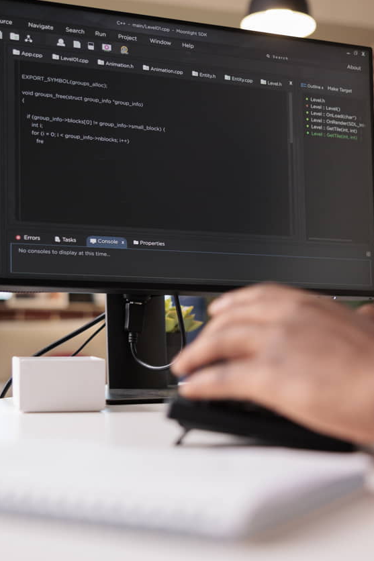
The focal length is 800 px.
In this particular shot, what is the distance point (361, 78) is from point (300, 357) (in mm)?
696

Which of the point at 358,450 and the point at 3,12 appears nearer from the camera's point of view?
the point at 358,450

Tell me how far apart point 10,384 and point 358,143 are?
0.54 metres

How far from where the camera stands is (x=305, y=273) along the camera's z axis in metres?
0.96

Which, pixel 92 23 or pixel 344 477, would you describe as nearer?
pixel 344 477

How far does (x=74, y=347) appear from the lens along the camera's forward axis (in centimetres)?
180

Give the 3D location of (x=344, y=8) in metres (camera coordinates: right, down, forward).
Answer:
(0.89, -1.53, 4.62)

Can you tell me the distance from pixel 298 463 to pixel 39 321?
4787mm

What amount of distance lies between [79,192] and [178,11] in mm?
3968

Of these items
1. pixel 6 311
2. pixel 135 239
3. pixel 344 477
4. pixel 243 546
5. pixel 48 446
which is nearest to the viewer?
pixel 243 546

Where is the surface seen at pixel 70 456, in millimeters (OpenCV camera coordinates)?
(-60, 91, 410)

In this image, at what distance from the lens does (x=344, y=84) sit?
40.2 inches

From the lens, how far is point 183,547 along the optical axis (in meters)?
0.29

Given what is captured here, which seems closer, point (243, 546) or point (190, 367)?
point (243, 546)

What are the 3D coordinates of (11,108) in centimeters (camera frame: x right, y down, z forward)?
(-19, -18, 88)

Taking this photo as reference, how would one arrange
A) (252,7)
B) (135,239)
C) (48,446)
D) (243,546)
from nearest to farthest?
1. (243,546)
2. (48,446)
3. (135,239)
4. (252,7)

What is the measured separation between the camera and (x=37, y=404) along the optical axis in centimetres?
80

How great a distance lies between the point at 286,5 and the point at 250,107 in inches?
104

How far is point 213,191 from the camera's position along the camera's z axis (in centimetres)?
94

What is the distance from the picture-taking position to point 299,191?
3.19 feet

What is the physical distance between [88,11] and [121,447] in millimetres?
616

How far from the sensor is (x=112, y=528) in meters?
0.31

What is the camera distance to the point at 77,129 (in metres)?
0.90
